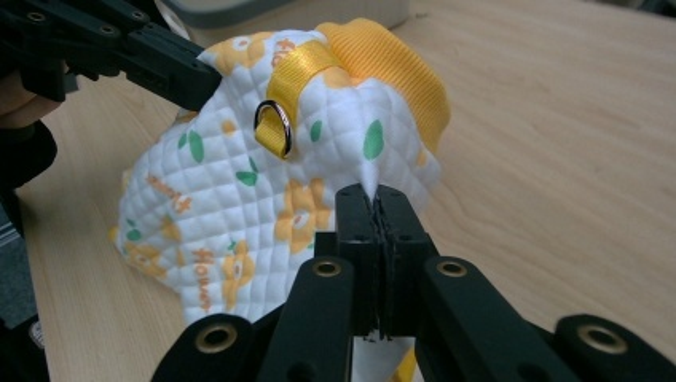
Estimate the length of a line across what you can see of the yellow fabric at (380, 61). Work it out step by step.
Physical span ≈ 6.9 cm
Edges: (343, 26), (446, 124)
Span in the image = √((446 − 343)² + (124 − 26)²) = 142 px
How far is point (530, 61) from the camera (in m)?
0.33
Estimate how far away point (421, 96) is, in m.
0.16
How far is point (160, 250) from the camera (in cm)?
19.5
